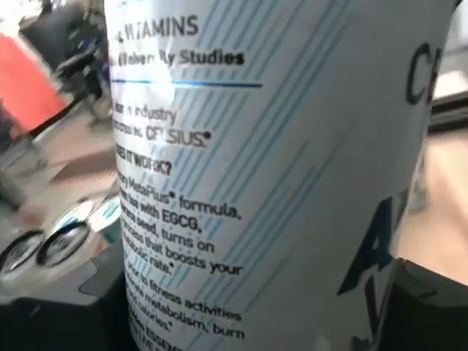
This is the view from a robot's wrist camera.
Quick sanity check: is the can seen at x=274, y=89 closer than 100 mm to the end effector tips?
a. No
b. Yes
b.
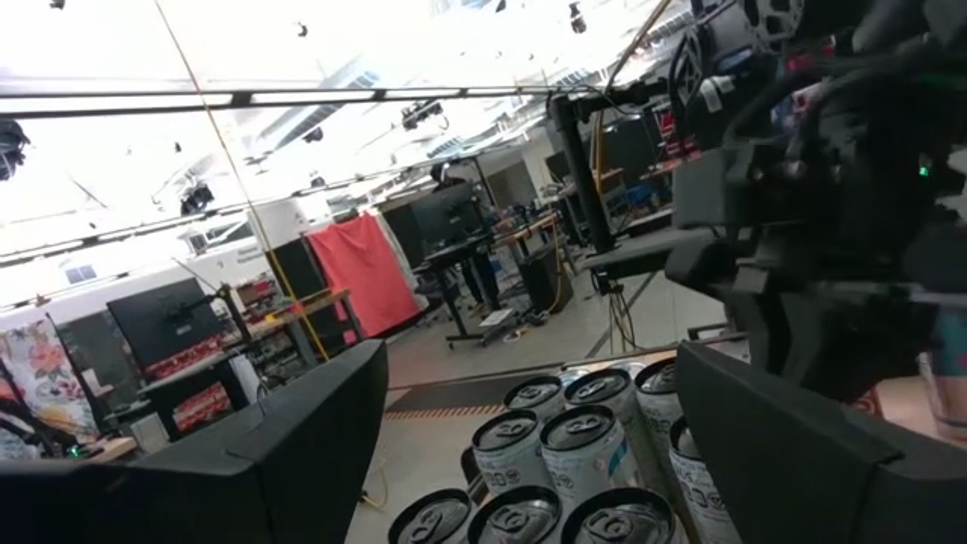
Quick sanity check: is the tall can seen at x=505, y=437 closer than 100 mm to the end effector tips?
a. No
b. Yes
a.
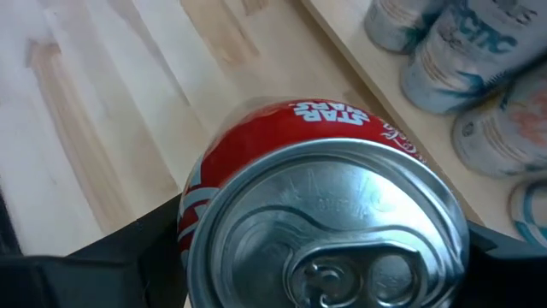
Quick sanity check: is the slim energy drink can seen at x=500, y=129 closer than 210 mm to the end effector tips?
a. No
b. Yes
b.
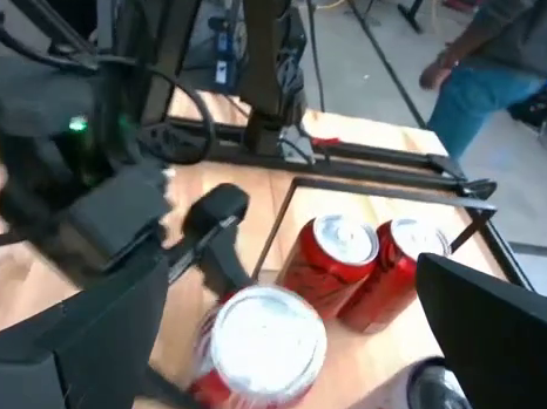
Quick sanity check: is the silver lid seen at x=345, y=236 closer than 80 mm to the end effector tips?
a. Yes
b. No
b.
